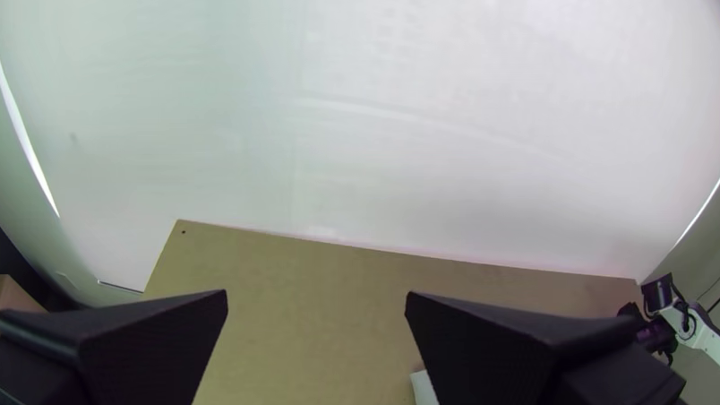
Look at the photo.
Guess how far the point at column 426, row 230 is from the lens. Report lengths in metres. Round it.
0.54 metres from the camera.

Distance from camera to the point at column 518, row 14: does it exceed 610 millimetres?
no

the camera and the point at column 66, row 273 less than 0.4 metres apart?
no

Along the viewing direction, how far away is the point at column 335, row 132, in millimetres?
It's 410 millimetres away.

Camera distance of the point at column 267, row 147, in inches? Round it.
Roughly 17 inches from the viewpoint.

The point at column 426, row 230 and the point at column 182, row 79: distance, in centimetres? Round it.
Approximately 46 centimetres.

